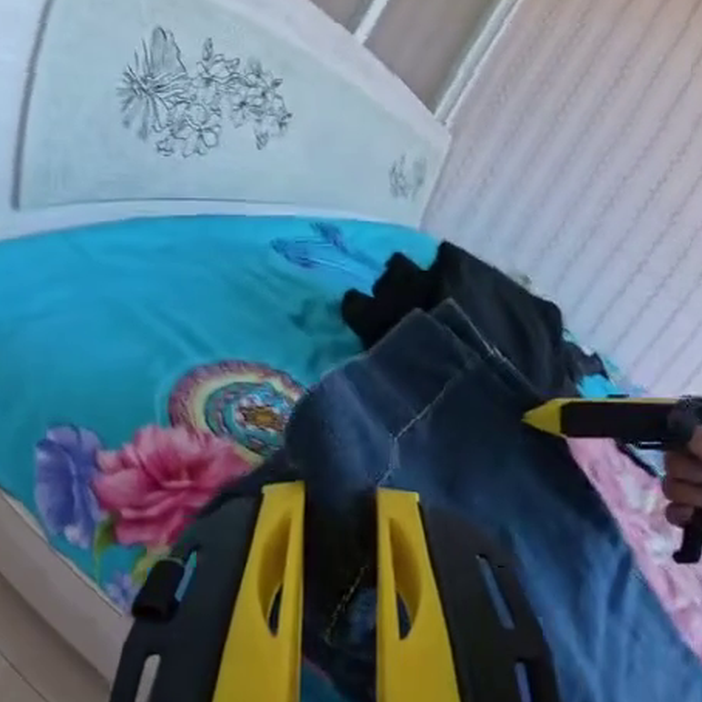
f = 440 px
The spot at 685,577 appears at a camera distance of 68.7 centimeters.
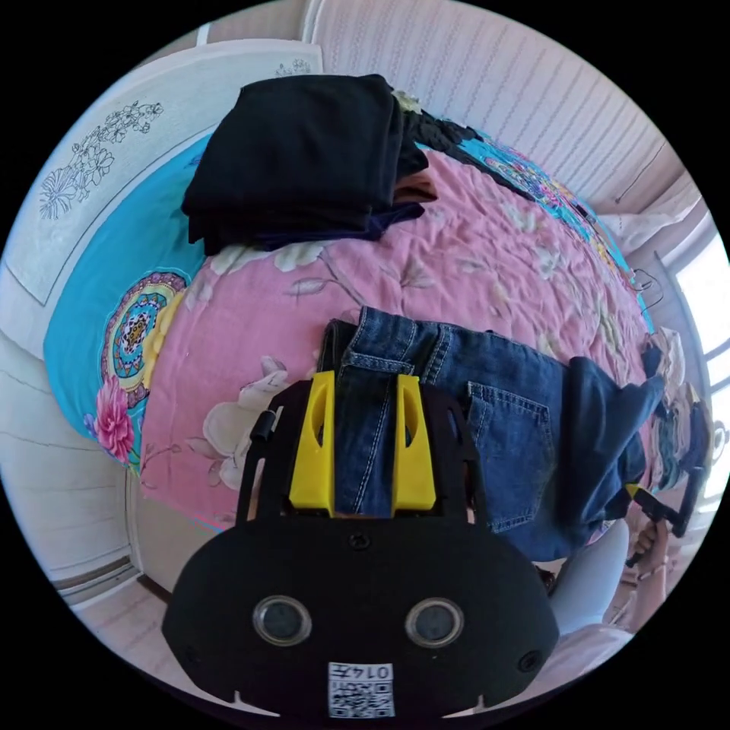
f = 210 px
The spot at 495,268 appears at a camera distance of 31.6 centimeters.
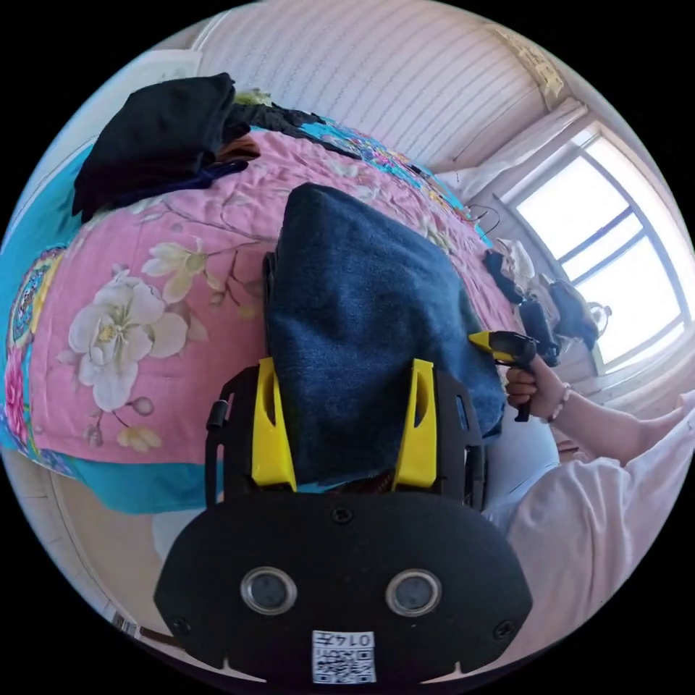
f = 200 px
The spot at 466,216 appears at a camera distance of 128.9 centimeters.
